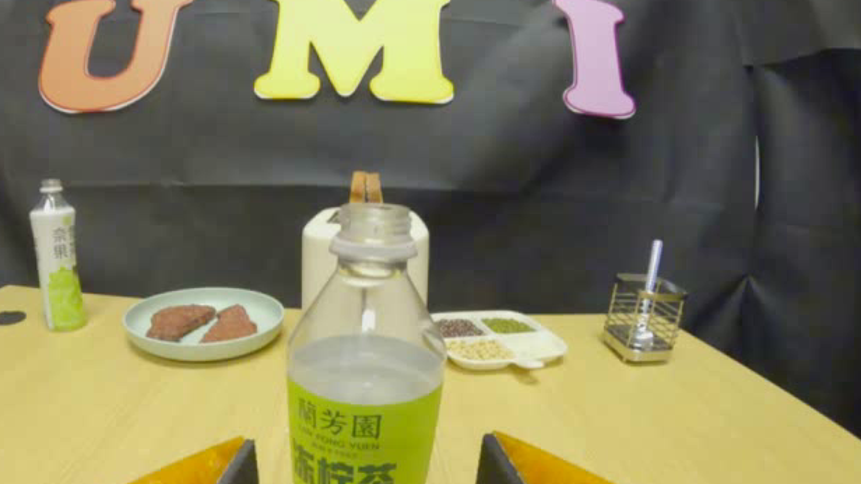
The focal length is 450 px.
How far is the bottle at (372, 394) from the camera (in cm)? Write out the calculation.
Actual size ≈ 5.4 cm
Edges: (289, 384), (437, 402)
Size in the image = sqrt((437 - 289)^2 + (402 - 384)^2) = 149 px
Depth = focal length * actual size / size in the image = 450 * 5.4 / 149 = 16.3 cm
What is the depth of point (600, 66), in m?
0.692
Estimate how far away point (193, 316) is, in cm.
54.1
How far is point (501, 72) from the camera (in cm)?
69.2
